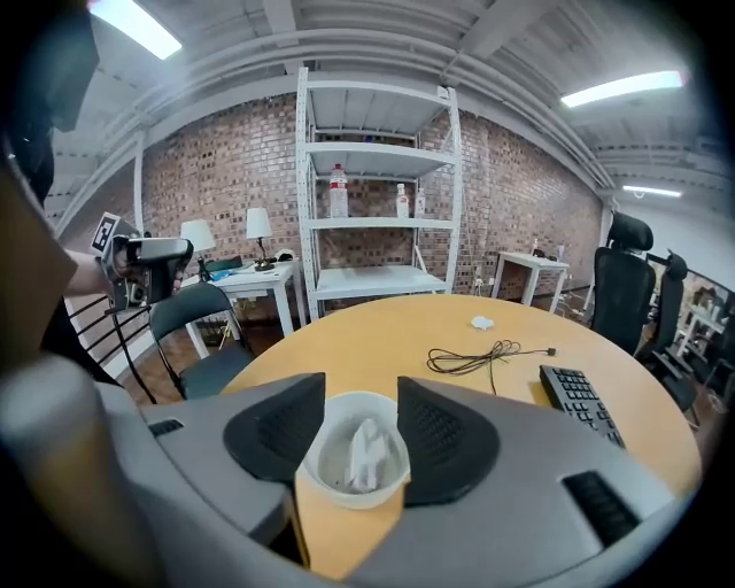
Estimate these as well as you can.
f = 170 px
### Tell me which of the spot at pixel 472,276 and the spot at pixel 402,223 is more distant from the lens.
spot at pixel 472,276

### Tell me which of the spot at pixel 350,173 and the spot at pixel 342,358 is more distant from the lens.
spot at pixel 350,173

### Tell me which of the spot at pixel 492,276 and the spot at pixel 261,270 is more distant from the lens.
spot at pixel 492,276

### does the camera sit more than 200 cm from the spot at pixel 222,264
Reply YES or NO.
NO.

